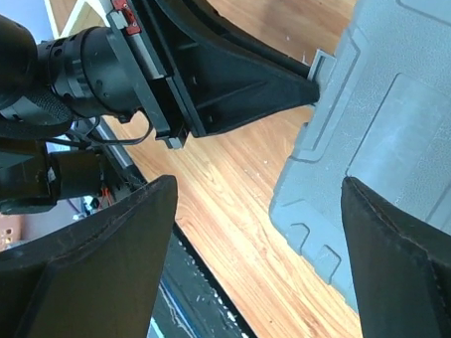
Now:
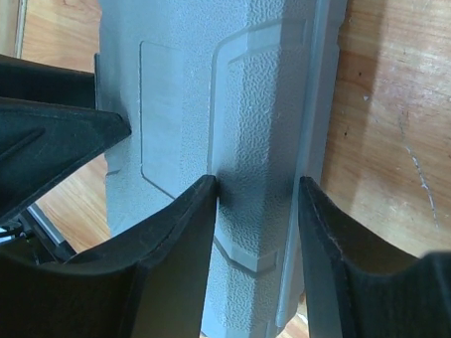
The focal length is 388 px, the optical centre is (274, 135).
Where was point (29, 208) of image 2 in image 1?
[100, 126]
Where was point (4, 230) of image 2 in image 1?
[73, 140]
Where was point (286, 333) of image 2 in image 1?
hidden
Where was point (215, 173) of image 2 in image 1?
moved
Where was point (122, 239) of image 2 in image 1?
on the gripper
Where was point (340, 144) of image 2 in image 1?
out of view
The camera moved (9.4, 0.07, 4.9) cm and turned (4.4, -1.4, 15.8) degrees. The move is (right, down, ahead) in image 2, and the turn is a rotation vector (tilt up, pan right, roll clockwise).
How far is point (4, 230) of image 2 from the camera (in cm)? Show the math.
Match in image 1: (73, 140)
Lens distortion: small
Without the rotation = (73, 140) rotated by (-4.4, 1.4, -15.8) degrees = (96, 222)
Shift in x = 96 - 4 = 92 px
Pixels from centre = 96 - 274 = -178 px
Depth = (focal length * move right - pixels from centre * move ahead) / shift = (388 * 9.4 - (-178) * 4.9) / 92 = (3647.2 - (-872.2)) / 92 = 4519.4 / 92 = 49.1 cm
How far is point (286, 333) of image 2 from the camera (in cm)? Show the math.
Match in image 1: hidden, so can't triangulate
Estimated depth: about 20.9 cm
